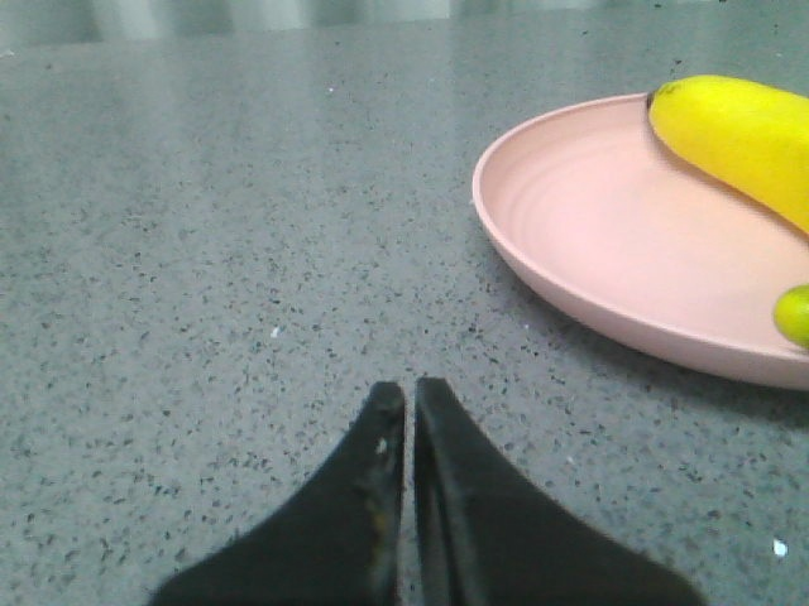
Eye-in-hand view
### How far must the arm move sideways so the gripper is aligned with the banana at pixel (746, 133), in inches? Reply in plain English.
The off-center distance of the banana at pixel (746, 133) from the gripper centerline is 5.5 in to the right.

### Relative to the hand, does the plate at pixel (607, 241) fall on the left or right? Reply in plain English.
To line up with the plate at pixel (607, 241), the gripper must shift right.

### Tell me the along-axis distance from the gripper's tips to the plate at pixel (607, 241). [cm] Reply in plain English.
For the fingertips to be even with the plate at pixel (607, 241), the arm must advance 14.5 cm.

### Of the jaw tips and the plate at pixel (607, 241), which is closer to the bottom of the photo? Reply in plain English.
The jaw tips are closer to the bottom edge than the plate at pixel (607, 241).

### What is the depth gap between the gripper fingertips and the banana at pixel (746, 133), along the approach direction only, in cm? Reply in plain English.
Measured along the approach axis, the fingertips are short of the banana at pixel (746, 133) by 15.7 cm.

